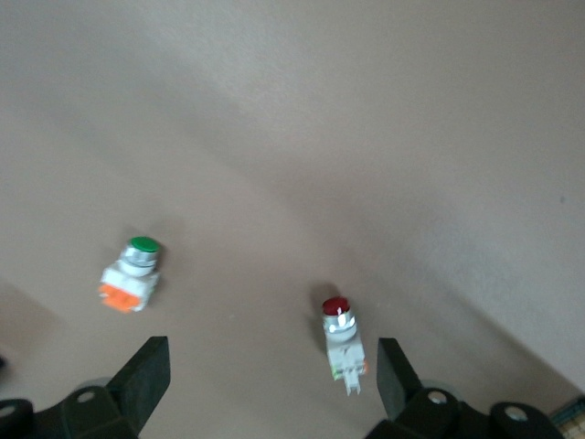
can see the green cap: Yep
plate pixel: No plate in view
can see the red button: Yep
